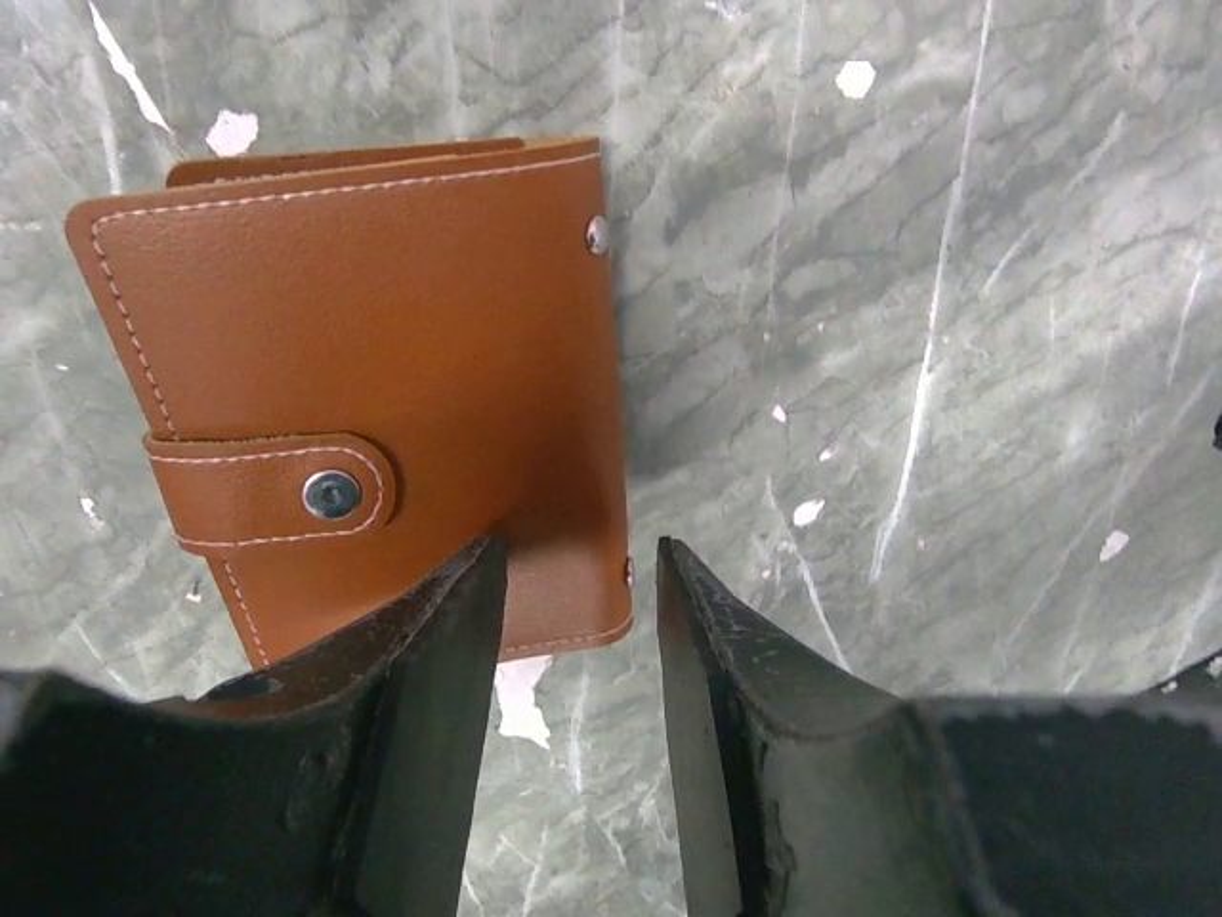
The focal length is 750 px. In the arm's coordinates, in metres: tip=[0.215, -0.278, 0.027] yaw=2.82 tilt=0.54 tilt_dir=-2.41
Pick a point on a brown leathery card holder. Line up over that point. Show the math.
Brown leathery card holder: pixel (363, 339)
Spot straight below the gripper: (607, 543)
Offset right in the picture ≈ -0.042 m
Offset up in the picture ≈ 0.047 m
Picture right, in the arm's axes = (cos(yaw), sin(yaw)) = (cos(2.82), sin(2.82)) = (-0.949, 0.316)
Picture up, in the arm's axes = (-sin(yaw), cos(yaw)) = (-0.316, -0.949)
Move = offset right · picture right + offset up · picture up = -0.042 · (-0.949, 0.316) + 0.047 · (-0.316, -0.949) = (0.025, -0.058) m
Target = tip + move = (0.215, -0.278) + (0.025, -0.058) = (0.240, -0.336) m
Distance to move = √(0.025² + (-0.058)²) = 0.063 m
Already lined up (within 0.02 m)? 0.063 ≥ 0.02, so no
